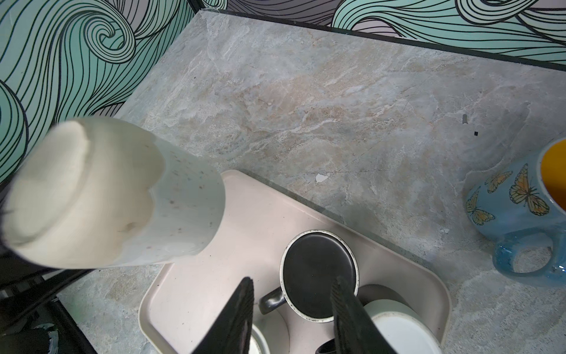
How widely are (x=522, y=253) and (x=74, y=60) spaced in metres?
0.88

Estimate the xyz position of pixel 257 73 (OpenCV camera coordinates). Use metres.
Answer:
(-0.076, -0.217, 0.458)

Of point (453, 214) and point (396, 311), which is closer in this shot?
point (396, 311)

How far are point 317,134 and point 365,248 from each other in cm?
19.6

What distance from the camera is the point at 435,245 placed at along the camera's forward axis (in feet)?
0.89

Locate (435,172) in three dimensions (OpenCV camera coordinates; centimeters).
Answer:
(21.9, -0.2, 30.3)

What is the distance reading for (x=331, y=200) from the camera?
1.056 feet

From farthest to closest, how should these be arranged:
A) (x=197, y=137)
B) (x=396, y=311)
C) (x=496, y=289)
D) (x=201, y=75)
(x=201, y=75) > (x=197, y=137) > (x=496, y=289) > (x=396, y=311)

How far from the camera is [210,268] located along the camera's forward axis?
322mm

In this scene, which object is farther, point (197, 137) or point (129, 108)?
point (129, 108)

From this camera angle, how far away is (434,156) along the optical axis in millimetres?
312

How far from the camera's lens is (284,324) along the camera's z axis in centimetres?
27.0

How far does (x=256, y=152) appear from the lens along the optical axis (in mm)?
384

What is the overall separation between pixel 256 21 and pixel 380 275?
1.996 feet

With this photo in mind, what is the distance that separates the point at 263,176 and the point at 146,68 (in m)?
0.52

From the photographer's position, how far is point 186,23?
634mm

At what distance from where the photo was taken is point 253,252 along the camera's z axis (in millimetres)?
316

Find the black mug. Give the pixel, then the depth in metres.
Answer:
[318, 272], 0.201 metres
